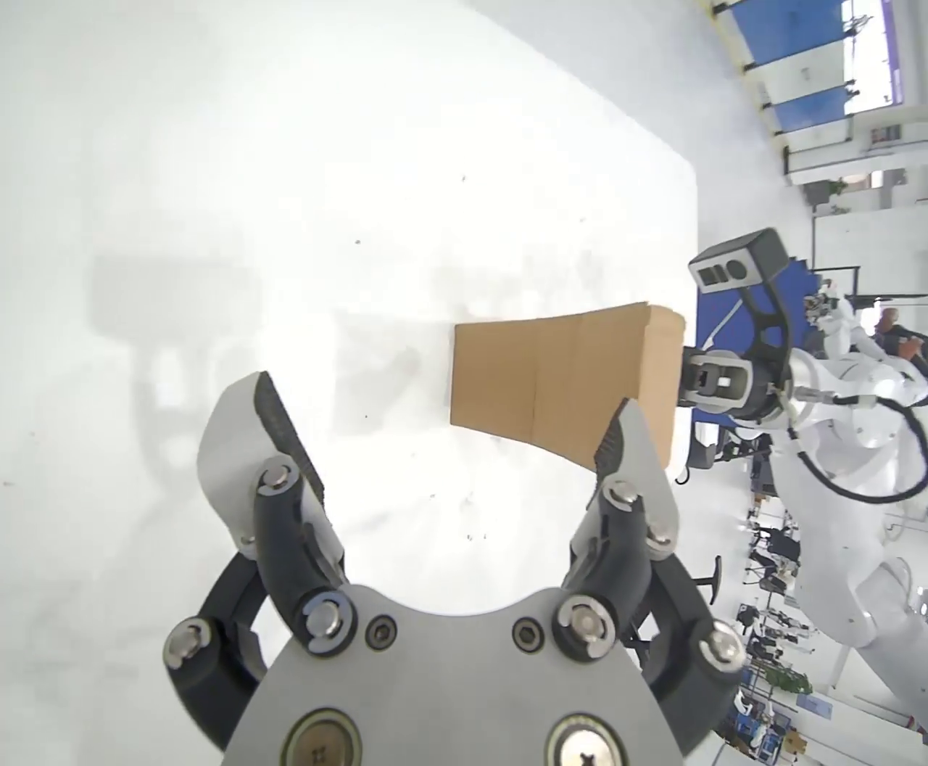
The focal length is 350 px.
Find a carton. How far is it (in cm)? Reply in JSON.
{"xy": [558, 376], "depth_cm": 20.6}
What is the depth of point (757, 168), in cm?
374.0
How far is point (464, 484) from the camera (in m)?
0.297
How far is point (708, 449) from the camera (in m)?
2.268
